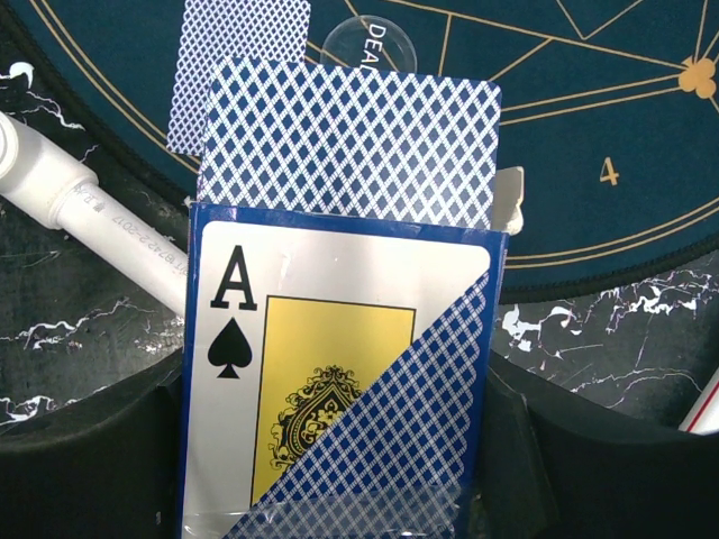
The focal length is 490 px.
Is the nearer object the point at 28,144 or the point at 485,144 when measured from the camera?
the point at 485,144

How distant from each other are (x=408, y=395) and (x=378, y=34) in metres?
0.214

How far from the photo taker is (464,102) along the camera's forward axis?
0.106m

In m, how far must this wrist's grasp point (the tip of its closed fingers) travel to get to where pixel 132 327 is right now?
0.144

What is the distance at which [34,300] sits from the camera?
0.237 m

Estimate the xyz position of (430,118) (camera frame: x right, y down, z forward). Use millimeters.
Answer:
(15, -32, 105)

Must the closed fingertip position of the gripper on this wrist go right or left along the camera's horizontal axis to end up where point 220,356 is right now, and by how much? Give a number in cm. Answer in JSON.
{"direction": "left", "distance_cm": 2.1}

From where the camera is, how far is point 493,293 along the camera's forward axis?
0.103 m

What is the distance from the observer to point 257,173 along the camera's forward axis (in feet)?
0.332

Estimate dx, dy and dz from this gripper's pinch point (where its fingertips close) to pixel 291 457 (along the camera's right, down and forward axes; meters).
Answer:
(-0.006, 0.019, -0.048)

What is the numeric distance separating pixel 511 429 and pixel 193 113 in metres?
0.226

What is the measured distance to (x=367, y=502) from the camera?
102mm

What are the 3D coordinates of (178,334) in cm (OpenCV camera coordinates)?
(-9.3, 3.3, 24.6)

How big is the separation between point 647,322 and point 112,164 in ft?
0.995

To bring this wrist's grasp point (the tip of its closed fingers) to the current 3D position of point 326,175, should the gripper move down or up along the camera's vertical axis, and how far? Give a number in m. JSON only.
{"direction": "up", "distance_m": 0.040}

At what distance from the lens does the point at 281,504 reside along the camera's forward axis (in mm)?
100

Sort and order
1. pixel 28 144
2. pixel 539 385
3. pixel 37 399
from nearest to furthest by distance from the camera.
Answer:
pixel 539 385 < pixel 28 144 < pixel 37 399

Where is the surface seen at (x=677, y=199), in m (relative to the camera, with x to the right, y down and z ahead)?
(0.179, -0.040, 0.280)

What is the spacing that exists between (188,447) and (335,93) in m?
0.074

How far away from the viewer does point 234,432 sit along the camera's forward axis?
10.0cm

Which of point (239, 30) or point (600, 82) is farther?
point (600, 82)

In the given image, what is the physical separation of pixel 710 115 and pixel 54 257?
365 mm

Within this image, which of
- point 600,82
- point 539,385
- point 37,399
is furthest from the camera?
point 600,82

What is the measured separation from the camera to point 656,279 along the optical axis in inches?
11.09

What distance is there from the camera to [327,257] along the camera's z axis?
0.330 ft

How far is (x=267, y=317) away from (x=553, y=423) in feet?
0.185

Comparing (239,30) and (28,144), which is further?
(239,30)
